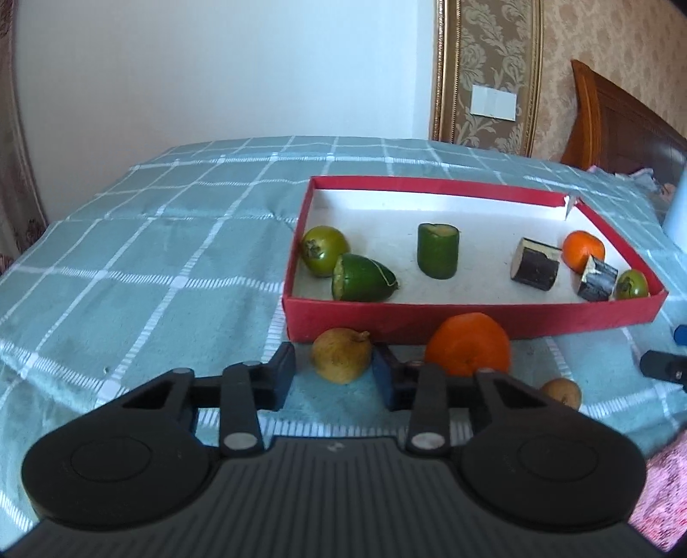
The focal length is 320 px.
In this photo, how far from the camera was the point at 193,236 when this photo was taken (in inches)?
10.99

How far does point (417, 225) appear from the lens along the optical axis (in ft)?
0.947

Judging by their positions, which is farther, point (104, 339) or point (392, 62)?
point (392, 62)

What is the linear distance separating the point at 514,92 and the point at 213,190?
35.49 inches

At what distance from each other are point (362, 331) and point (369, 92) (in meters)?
0.802

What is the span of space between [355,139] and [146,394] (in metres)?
0.597

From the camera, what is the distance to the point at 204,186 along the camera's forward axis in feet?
1.270

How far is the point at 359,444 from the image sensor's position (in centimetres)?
6.0

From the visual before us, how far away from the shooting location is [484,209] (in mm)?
314

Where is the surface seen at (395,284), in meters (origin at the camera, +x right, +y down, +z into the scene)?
(0.037, 0.008, 0.194)

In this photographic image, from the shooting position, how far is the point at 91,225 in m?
0.305

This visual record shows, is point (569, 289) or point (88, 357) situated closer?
point (88, 357)

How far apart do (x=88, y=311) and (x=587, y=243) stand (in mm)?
418

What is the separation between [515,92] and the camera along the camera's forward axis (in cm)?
74.3

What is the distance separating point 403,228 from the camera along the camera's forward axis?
28.5 cm

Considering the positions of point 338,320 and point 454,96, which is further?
point 454,96

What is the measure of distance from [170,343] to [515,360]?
21.0 cm

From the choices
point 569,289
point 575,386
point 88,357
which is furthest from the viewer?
point 569,289

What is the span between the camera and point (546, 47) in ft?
2.308

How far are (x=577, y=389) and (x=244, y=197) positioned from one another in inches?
14.05

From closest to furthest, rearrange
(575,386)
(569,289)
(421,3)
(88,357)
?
(575,386), (88,357), (569,289), (421,3)

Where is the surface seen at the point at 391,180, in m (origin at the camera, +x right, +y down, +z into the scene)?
(0.056, -0.091, 0.308)

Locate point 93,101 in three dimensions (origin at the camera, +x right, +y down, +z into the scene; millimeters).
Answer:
(-671, -470, 601)
